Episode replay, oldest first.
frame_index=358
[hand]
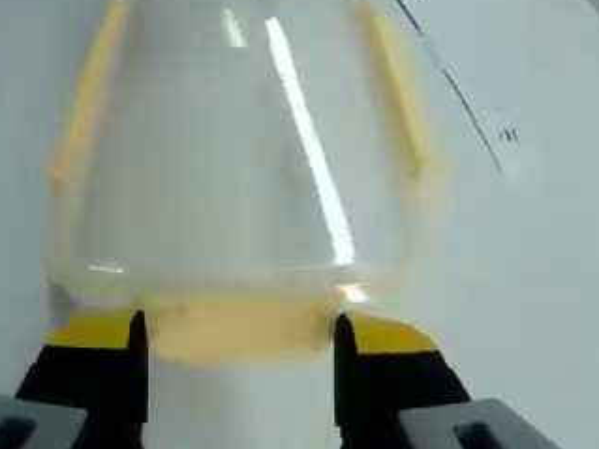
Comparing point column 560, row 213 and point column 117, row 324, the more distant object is point column 560, row 213.
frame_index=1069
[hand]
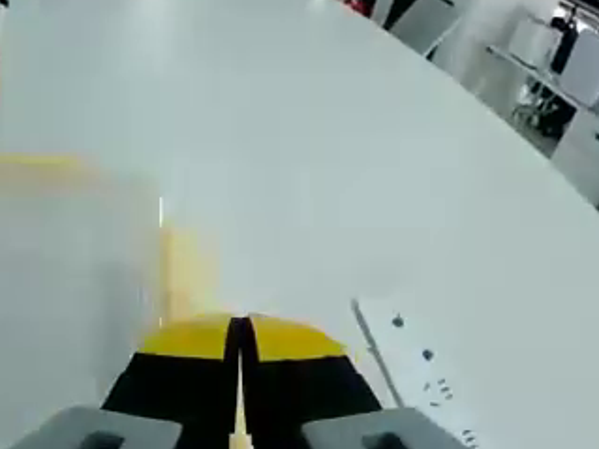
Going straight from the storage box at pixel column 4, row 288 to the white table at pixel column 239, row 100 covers 353 mm.
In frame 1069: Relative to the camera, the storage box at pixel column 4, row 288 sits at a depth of 192 mm.
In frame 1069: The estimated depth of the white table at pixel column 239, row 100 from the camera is 464 mm.
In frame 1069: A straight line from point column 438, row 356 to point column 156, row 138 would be 310 mm long.
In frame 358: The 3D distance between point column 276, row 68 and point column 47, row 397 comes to 253 mm.
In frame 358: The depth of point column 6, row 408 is 55 mm.
